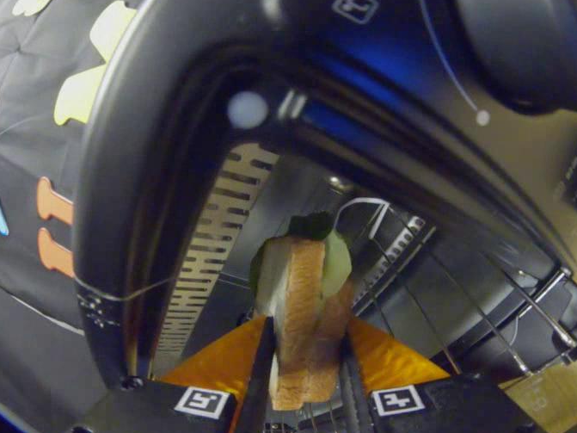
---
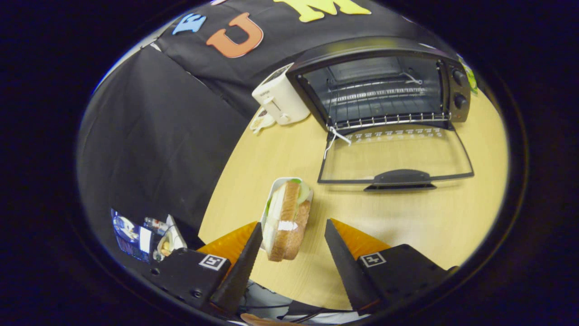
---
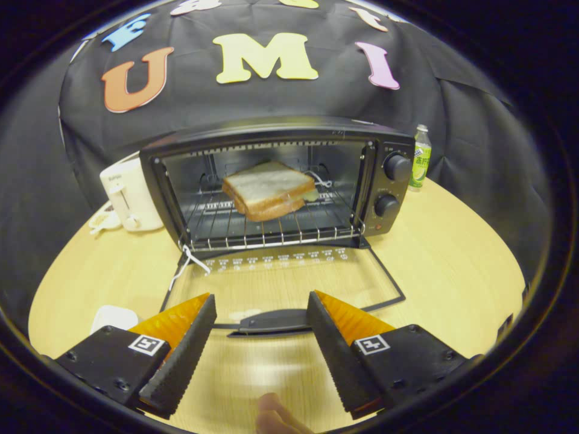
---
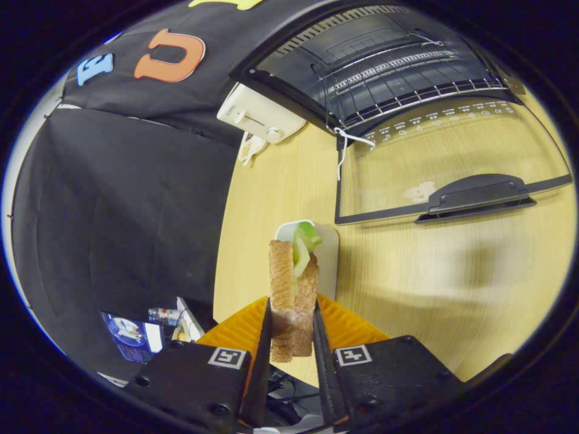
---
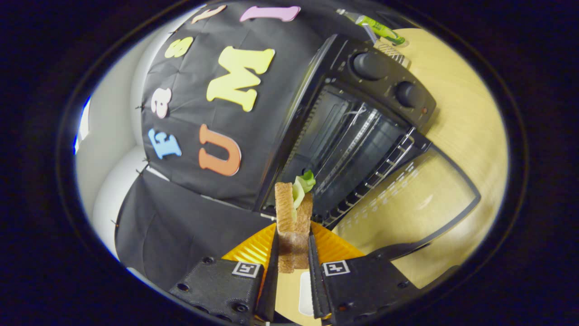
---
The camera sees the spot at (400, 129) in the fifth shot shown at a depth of 16 cm.
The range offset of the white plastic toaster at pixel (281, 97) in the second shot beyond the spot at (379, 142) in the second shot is 7 cm.
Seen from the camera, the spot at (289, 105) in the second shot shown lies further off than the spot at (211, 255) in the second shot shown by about 28 cm.
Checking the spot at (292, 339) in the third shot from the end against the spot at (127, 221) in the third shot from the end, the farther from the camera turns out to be the spot at (127, 221) in the third shot from the end.
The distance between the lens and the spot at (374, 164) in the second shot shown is 24 cm.
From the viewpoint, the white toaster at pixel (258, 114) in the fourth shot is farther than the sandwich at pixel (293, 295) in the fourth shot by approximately 18 cm.
